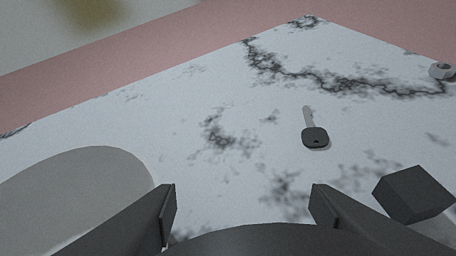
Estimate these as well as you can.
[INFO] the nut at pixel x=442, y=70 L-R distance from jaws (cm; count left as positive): -19.4
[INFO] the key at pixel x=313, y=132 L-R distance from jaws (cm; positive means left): -7.0
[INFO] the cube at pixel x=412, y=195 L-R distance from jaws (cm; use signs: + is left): -9.4
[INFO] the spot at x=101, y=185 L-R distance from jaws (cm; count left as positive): 11.2
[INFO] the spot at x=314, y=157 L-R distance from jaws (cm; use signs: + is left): -6.5
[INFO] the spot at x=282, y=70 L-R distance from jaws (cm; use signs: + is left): -6.7
